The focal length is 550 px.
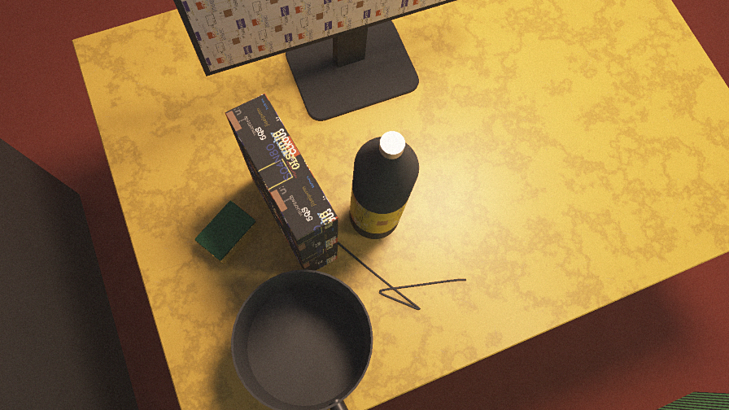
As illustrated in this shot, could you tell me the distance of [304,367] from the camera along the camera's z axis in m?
0.871

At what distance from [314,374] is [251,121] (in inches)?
16.23

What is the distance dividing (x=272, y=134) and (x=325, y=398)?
42.4 centimetres

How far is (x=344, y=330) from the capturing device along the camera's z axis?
89.1 cm

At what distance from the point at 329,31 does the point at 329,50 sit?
0.146 metres

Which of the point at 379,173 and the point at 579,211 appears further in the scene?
the point at 579,211

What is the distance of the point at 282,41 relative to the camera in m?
0.869

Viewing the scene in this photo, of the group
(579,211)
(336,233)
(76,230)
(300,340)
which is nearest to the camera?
(336,233)

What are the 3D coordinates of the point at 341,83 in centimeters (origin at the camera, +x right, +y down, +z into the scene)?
(-4.3, -22.5, 101.7)

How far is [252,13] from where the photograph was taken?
780 millimetres

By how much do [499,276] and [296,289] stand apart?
1.131ft

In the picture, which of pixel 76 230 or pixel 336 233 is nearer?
pixel 336 233

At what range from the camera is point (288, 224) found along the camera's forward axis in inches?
26.73

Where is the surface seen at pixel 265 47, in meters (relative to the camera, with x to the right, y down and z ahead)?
(-0.156, -0.249, 0.867)

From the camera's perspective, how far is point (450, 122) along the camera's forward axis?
1.016 m

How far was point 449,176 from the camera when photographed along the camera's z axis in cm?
98.4

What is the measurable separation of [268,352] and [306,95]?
0.458 metres

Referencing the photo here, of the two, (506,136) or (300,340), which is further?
(506,136)

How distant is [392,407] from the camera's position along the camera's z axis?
148.3 cm

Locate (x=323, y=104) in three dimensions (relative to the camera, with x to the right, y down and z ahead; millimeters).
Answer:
(-75, -184, 1002)

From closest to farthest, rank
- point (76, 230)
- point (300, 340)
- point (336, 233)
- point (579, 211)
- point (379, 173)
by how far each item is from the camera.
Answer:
1. point (379, 173)
2. point (336, 233)
3. point (300, 340)
4. point (579, 211)
5. point (76, 230)

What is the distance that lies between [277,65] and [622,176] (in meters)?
0.669

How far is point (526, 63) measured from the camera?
1.062m
